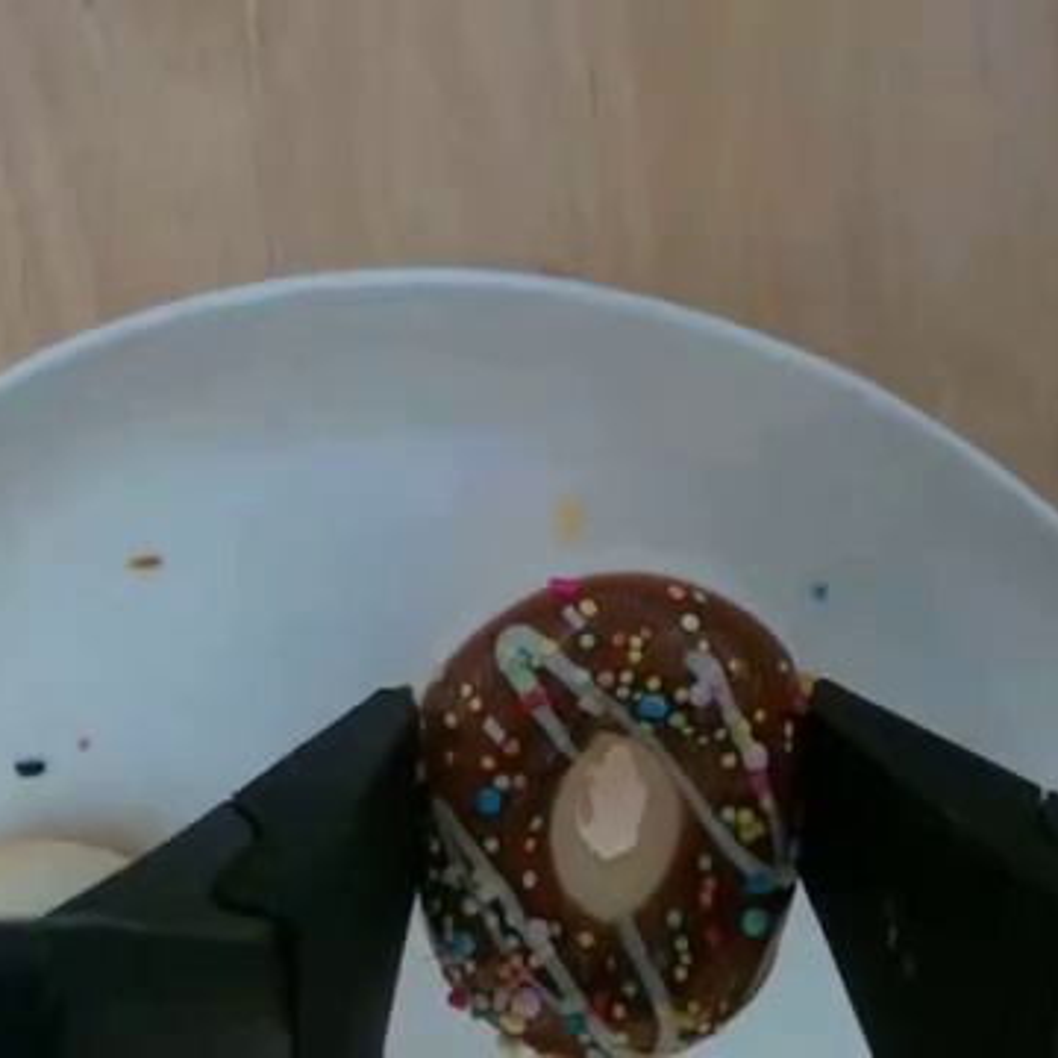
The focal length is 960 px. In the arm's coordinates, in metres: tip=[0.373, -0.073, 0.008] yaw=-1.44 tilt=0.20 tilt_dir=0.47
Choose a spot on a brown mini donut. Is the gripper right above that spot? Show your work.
Brown mini donut: pixel (609, 809)
Spot straight below the gripper: (595, 703)
Gap right in the image ≈ 0.002 m
Gap up in the image ≈ -0.003 m
Image right, in the arm's axes = (cos(yaw), sin(yaw)) = (cos(-1.44), sin(-1.44)) = (0.130, -0.991)
Image up, in the arm's axes = (-sin(yaw), cos(yaw)) = (0.991, 0.130)
Move = gap right × image right + gap up × image up = 0.002 × (0.130, -0.991) + (-0.003) × (0.991, 0.130) = (-0.003, -0.002) m
New position = tip + move = (0.373, -0.073) + (-0.003, -0.002) = (0.370, -0.075) m
Length of the move = √((-0.003)² + (-0.002)²) = 0.004 m
Lined up (within 0.02 m)? 0.004 < 0.02, so yes
